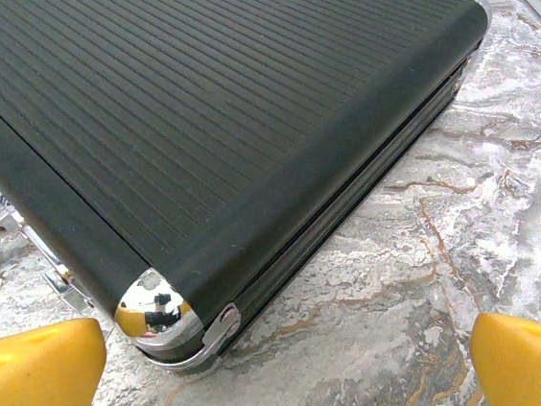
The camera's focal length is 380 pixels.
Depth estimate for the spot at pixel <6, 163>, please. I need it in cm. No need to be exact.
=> around 12 centimeters
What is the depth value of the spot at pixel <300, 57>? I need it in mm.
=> around 143 millimeters
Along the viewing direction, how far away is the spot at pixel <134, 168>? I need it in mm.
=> around 112 millimeters
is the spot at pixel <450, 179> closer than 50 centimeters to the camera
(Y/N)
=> Y
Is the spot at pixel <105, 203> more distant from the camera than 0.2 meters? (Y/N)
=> N
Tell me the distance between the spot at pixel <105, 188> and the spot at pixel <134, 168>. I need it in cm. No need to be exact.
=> around 1 centimeter
